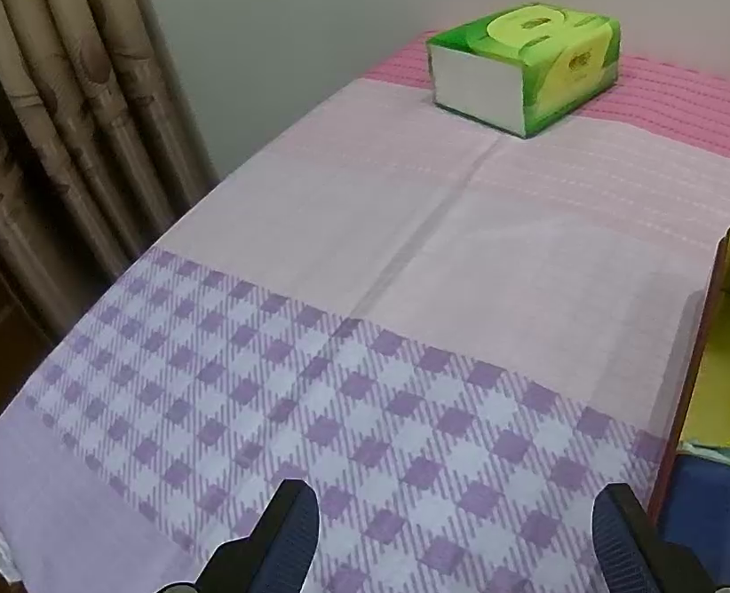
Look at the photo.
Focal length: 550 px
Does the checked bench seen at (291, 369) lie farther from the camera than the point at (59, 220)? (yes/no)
No.
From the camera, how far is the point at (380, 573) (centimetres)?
18.9 centimetres.
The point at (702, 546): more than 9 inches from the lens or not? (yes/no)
No.
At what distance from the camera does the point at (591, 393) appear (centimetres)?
22.4 centimetres.
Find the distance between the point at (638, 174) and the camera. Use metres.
0.329 metres.
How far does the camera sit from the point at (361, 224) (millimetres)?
340 millimetres.
